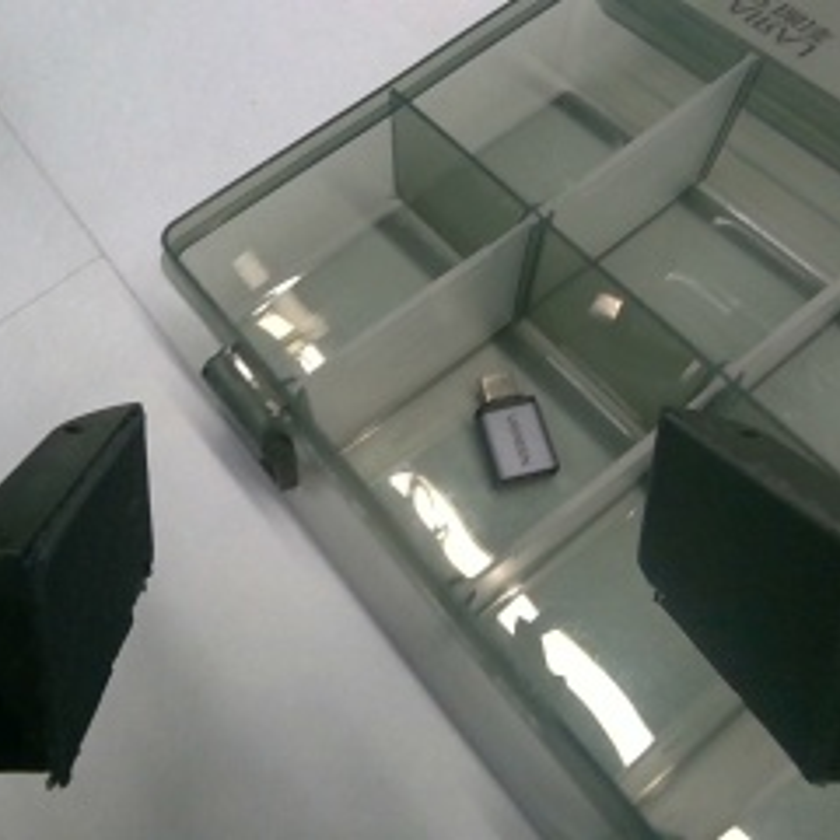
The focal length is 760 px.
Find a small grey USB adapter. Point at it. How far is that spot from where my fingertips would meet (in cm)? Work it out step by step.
Where the fingertips would meet: pixel (388, 463), depth ≈ 11.2 cm
Small grey USB adapter: pixel (512, 425), depth ≈ 17.6 cm
Forward = object depth - fingertip depth = 17.6 - 11.2 = 6.4 cm
Right of the fingertips ≈ 3.4 cm
Down from the fingertips ≈ -0.5 cm
Total distance = sqrt(forward^2 + right^2 + down^2) = sqrt(6.4^2 + 3.4^2 + (-0.5)^2) = 7.3 cm
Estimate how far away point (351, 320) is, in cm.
19.7
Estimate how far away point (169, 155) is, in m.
0.227
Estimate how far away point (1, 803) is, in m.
0.162
